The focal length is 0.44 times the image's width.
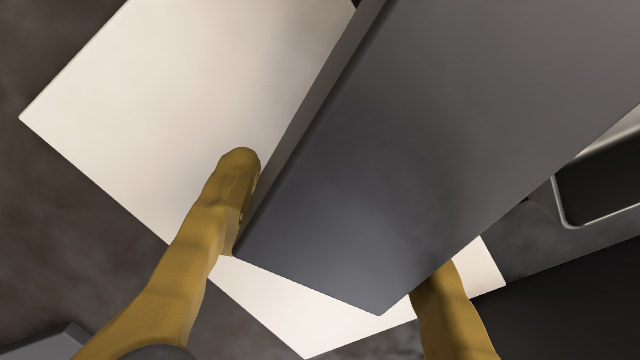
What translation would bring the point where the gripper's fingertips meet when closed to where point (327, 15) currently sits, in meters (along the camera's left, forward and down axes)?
(-0.003, 0.012, -0.090)

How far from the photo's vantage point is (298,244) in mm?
82

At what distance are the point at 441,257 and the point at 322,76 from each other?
0.202 feet

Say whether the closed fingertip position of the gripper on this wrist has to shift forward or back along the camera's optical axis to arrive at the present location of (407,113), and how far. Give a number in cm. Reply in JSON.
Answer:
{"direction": "back", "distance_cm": 7.4}

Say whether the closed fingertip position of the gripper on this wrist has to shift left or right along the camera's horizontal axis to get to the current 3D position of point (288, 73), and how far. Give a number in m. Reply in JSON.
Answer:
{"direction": "left", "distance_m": 0.018}

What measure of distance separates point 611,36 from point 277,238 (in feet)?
0.266

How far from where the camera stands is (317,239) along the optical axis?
0.081m

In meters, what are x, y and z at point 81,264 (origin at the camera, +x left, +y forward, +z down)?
(0.201, 0.249, 0.071)

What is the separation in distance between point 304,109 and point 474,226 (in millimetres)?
56

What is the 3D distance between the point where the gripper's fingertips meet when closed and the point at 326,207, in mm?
61

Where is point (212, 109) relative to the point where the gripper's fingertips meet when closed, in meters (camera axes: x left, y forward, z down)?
(0.064, 0.038, -0.049)

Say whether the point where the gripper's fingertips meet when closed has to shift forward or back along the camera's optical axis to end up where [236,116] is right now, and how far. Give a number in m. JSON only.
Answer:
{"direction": "forward", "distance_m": 0.039}

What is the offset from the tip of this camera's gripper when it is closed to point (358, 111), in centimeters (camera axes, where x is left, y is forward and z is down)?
(-0.7, -7.4, -2.2)

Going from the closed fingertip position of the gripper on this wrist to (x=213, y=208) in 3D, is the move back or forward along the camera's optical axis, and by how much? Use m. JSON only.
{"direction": "back", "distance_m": 0.043}

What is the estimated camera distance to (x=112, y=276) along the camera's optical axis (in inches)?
10.05

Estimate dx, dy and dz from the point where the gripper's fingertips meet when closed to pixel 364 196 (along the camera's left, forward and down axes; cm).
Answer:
(-1.0, -6.3, -0.4)

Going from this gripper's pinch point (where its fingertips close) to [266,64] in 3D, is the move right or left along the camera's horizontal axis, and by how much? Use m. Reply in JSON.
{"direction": "left", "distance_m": 0.030}

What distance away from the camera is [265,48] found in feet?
0.512

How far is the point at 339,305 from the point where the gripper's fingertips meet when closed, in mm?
155

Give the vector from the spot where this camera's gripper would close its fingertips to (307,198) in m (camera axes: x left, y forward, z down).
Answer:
(0.004, -0.062, -0.003)
